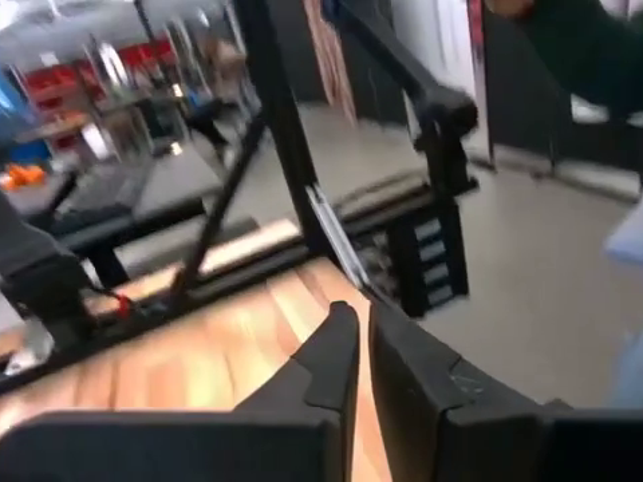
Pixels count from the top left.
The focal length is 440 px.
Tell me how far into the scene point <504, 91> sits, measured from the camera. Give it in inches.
105.4 in.
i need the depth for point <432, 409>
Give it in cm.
6.0 cm.
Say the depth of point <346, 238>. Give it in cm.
57.0 cm.
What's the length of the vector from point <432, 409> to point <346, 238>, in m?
0.511 m.
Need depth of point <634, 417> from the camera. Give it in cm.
3.5 cm.
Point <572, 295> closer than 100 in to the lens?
Yes.
